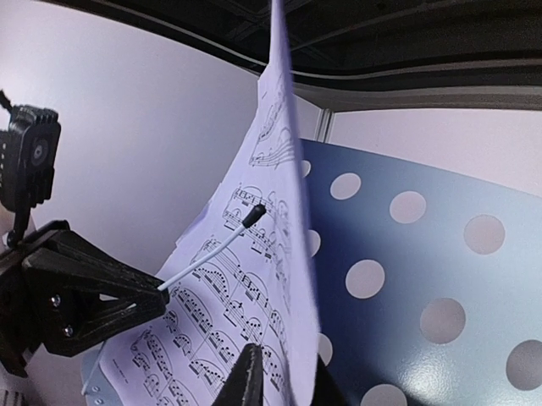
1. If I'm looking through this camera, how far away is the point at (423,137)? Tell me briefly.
Approximately 549 mm.
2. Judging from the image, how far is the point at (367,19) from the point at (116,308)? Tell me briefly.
Estimated: 2698 mm.
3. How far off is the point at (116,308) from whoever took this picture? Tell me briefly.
Looks like 136 mm.
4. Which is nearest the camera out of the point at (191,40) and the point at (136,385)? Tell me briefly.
It looks like the point at (136,385) is nearer.
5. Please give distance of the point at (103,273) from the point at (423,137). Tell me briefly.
It comes to 609 mm.
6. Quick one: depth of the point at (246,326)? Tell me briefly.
The depth is 158 mm.
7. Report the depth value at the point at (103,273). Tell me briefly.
The camera is 131 mm from the point at (103,273).
